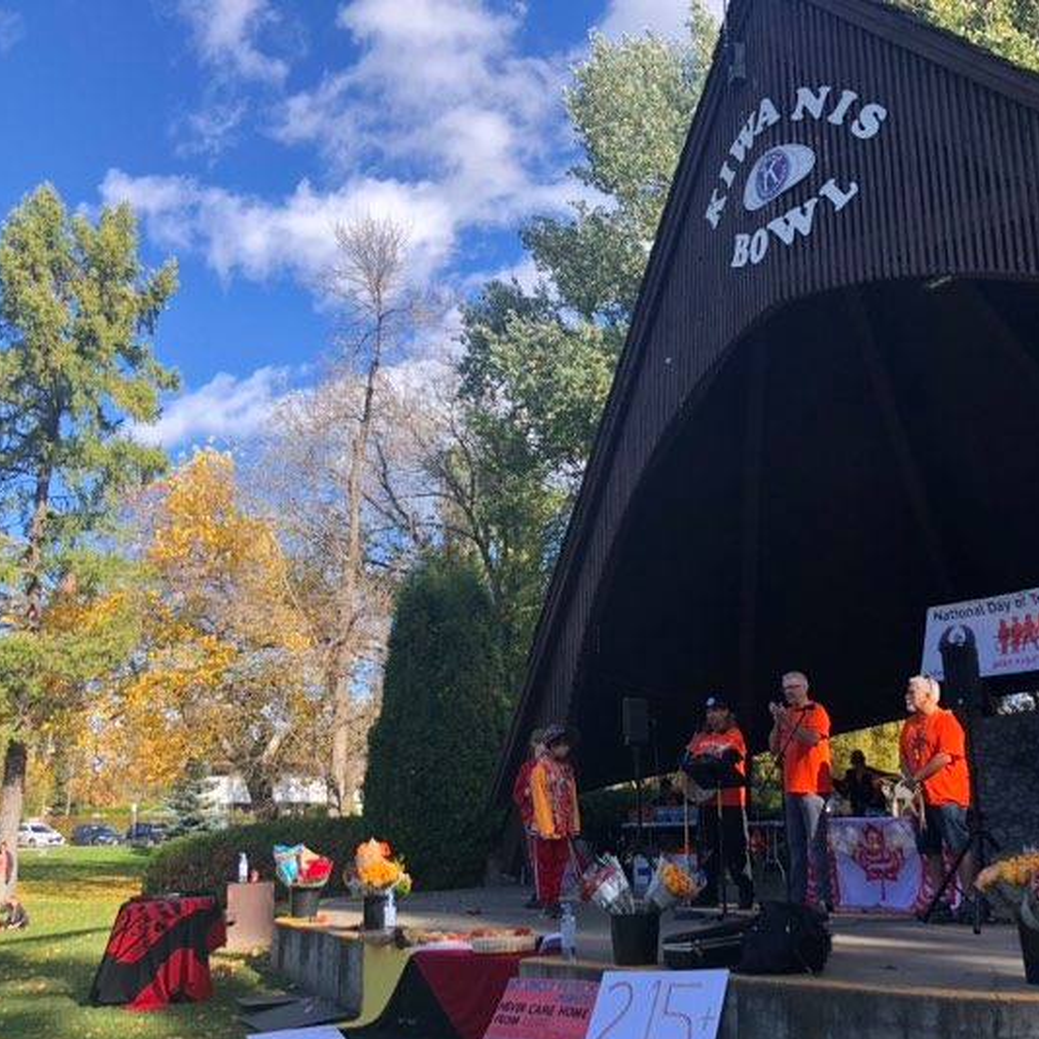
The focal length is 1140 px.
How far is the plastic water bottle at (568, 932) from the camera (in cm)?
680.5
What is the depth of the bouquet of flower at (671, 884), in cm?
651.2
